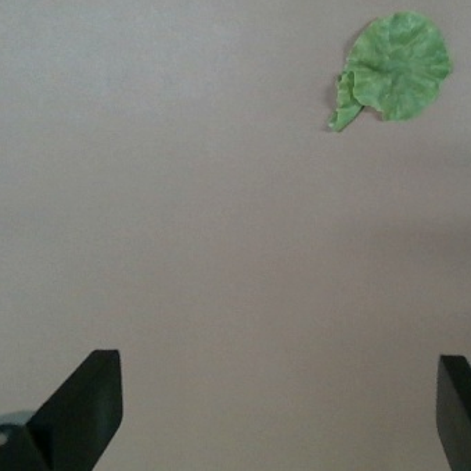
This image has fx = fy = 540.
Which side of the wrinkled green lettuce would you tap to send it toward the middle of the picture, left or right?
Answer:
Right.
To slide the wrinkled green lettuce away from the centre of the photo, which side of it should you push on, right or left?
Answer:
Left.
